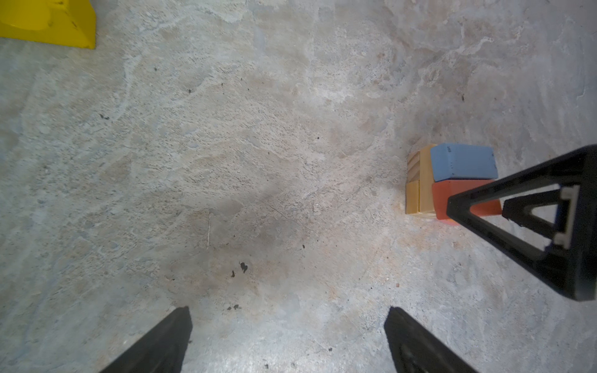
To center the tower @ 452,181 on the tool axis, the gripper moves 13.9 cm right and 2.2 cm up.
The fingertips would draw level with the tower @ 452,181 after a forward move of 9.8 cm.
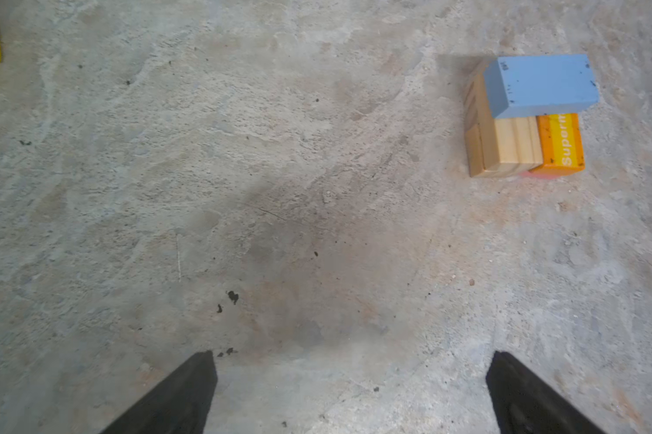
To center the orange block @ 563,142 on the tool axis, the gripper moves 13.2 cm right and 3.7 cm up.
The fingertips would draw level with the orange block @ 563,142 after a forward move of 11.1 cm.
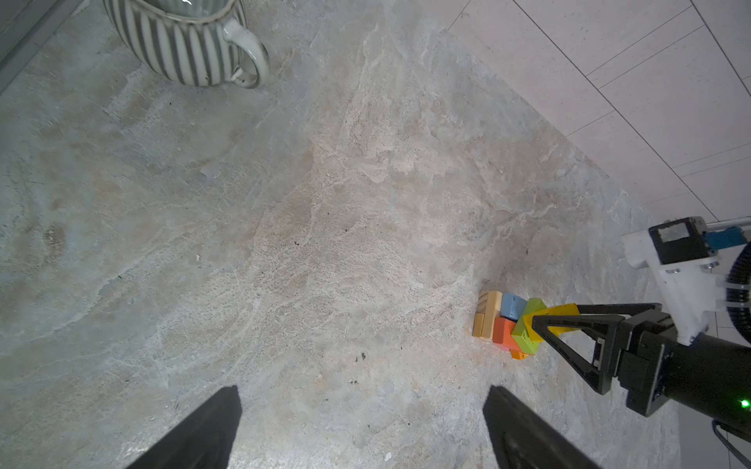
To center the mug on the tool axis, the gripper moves 13.4 cm left and 13.2 cm up.
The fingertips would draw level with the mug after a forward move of 18.7 cm.
